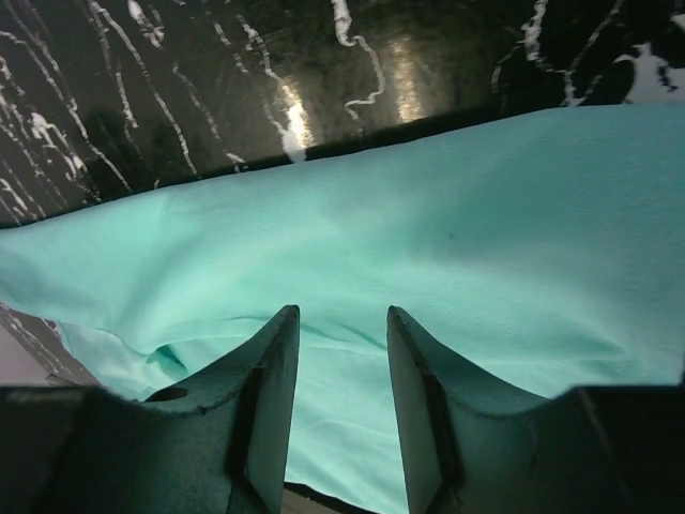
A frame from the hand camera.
Can you estimate how far the surface at (379, 28) is from the surface at (79, 269) (cm)? Format: JSON
Answer: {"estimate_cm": 33.4}
Compute the depth of the surface at (379, 28) in camera coordinates. (in cm) Format: JSON
Answer: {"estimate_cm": 13.1}
Roughly how far is the surface at (480, 283) from the surface at (456, 243) in the actual scene (cm)? Format: JSON
Answer: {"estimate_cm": 1.8}
Does the surface at (245, 28) sit beyond the 10 cm mark from the camera? Format: JSON
Answer: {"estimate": true}
Quick one: depth of the surface at (107, 268) (cm)? Format: JSON
Answer: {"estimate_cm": 32.3}
